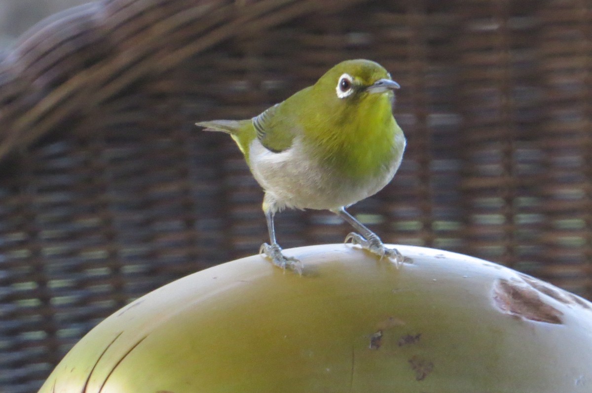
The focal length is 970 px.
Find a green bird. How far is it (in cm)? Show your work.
Location: (324, 149)
Edge pixels: (260, 250), (385, 70)
Size in pixels = sqrt((385 - 260)^2 + (250 - 70)^2) = 219 px
Physical size: about 6.9 cm
Depth = focal length * physical size / size in pixels = 970 * 6.9 / 219 = 30.6 cm
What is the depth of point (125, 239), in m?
0.393
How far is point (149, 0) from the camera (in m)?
0.337
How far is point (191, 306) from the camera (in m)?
0.255
